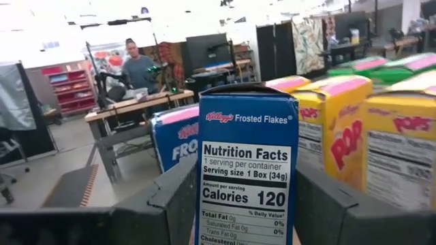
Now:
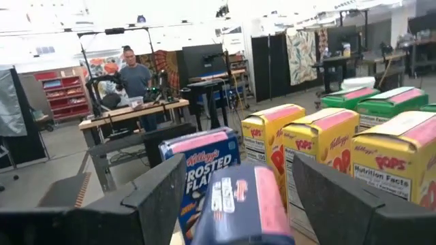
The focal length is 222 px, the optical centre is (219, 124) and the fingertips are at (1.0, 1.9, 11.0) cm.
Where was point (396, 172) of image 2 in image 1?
[419, 134]
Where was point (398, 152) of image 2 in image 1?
[421, 109]
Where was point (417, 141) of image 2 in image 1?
out of view
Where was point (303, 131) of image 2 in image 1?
[308, 97]
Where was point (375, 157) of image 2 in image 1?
[392, 119]
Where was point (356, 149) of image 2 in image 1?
[370, 112]
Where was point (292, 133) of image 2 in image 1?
[296, 100]
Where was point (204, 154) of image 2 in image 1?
[197, 126]
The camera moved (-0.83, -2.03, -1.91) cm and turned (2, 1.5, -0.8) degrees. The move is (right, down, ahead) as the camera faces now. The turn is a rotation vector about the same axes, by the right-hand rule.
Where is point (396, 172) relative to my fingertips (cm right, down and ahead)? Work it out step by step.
Match in image 1: (419, 134)
Lens distortion: small
With the camera's turn undone = (419, 134) rotated by (-2, -1.5, 0.8) degrees = (409, 144)
Shift in y = 144 - 172 = -28 px
Pixels from centre = 144 - 124 = 20 px
Depth = (focal length × move down - pixels from centre × move ahead) / shift = (222 × (-2.03) - 20 × (-1.91)) / (-28) = (-450.66 - (-38.2)) / (-28) = -412.46 / (-28) = 14.7 cm
Right of the camera ≈ 11.9 cm
Down from the camera ≈ 3.2 cm
From the fingertips = (right, down, depth) - fingertips = (11.9, 3.2, 14.7) - (1.0, 1.9, 11.0) = (10.9, 1.3, 3.7) cm
Between the fingers? no
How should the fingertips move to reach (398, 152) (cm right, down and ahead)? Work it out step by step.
Match in image 1: (421, 109)
Lens distortion: small
With the camera's turn undone = (421, 109) rotated by (-2, -1.5, 0.8) degrees = (410, 120)
Shift in y = 120 - 152 = -32 px
Pixels from centre = 120 - 124 = -4 px
Depth = (focal length × move down - pixels from centre × move ahead) / shift = (222 × (-2.03) - (-4) × (-1.91)) / (-32) = (-450.66 - 7.64) / (-32) = -458.3 / (-32) = 14.3 cm
Right of the camera ≈ 11.7 cm
Down from the camera ≈ 1.8 cm
From the fingertips = (right, down, depth) - fingertips = (11.7, 1.8, 14.3) - (1.0, 1.9, 11.0) = (10.7, -0.1, 3.3) cm
Between the fingers? no
